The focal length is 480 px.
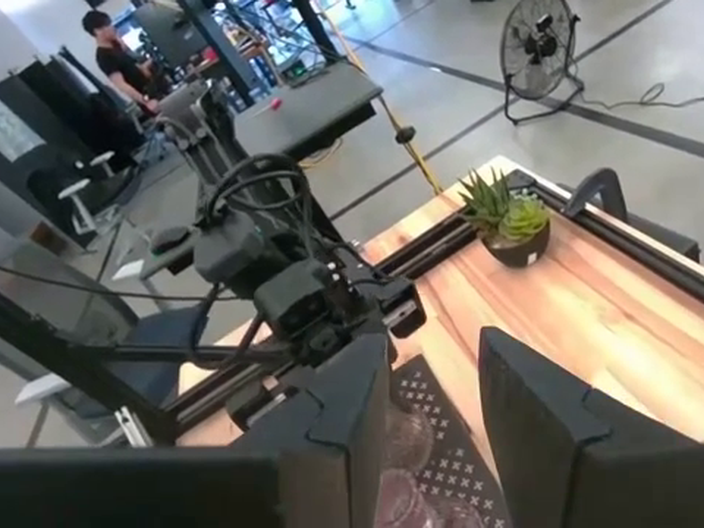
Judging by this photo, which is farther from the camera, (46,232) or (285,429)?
(46,232)

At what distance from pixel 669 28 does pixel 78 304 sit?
137.06 inches

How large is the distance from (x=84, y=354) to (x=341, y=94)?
886mm

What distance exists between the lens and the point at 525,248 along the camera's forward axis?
64.9 cm

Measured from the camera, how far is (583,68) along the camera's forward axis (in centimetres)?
283.4

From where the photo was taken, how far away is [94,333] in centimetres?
214.4

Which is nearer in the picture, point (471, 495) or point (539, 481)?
point (539, 481)

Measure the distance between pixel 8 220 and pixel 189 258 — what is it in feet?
13.76

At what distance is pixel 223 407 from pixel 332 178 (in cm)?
277.4

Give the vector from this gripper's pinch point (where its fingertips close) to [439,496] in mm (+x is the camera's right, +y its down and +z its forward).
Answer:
(49, 162, 256)

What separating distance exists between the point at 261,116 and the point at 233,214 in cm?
116.6

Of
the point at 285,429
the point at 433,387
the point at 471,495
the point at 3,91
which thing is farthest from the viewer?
the point at 3,91

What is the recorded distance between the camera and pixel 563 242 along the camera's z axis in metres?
0.68

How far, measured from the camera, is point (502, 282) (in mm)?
684

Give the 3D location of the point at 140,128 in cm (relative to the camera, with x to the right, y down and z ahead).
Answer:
(-213.1, -137.4, 498.2)

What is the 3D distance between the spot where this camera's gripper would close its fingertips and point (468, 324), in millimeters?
573

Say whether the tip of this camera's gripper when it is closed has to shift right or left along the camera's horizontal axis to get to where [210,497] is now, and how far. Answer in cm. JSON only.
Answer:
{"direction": "left", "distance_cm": 3.0}

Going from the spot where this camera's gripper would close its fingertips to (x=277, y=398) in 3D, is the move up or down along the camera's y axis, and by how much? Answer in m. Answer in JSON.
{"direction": "down", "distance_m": 0.086}

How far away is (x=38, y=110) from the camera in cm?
462.9

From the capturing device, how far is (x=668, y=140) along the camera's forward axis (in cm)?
197.7

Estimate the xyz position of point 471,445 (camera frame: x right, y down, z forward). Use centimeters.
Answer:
(9.9, 14.9, 38.1)

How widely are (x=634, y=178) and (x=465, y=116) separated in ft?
4.79

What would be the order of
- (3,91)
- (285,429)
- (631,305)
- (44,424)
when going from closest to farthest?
1. (285,429)
2. (631,305)
3. (44,424)
4. (3,91)

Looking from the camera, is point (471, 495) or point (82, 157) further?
point (82, 157)

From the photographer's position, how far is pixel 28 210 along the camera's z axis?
453.2 cm

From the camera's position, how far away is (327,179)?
136.87 inches

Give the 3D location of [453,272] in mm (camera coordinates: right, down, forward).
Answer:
(165, 13, 754)
